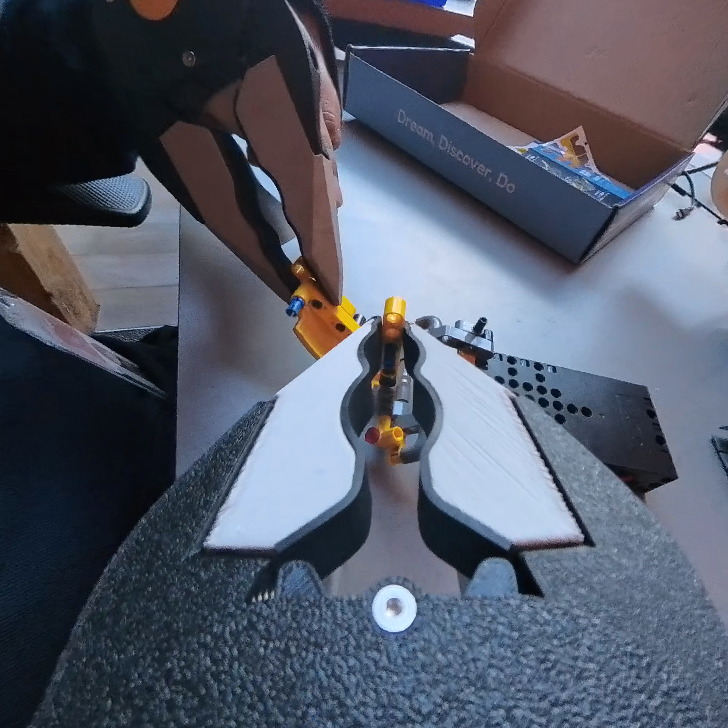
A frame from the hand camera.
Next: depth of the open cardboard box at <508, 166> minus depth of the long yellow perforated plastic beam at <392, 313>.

186 mm

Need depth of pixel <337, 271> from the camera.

178 mm

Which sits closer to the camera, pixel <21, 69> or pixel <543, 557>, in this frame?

Pixel <543, 557>

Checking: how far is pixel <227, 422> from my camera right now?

196 mm

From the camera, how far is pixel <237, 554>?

65 mm

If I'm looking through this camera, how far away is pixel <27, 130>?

245 mm

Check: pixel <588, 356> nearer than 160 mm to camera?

Nope

